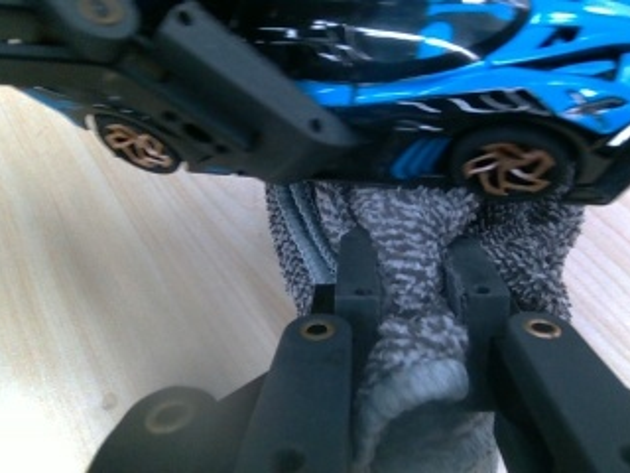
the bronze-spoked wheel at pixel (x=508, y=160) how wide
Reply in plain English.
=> The span of the bronze-spoked wheel at pixel (x=508, y=160) from edge to edge is 2.2 centimeters.
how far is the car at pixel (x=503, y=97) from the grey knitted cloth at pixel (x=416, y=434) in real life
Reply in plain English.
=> In the real scene, the grey knitted cloth at pixel (x=416, y=434) and the car at pixel (x=503, y=97) are separated by 6.3 centimeters, point to point.
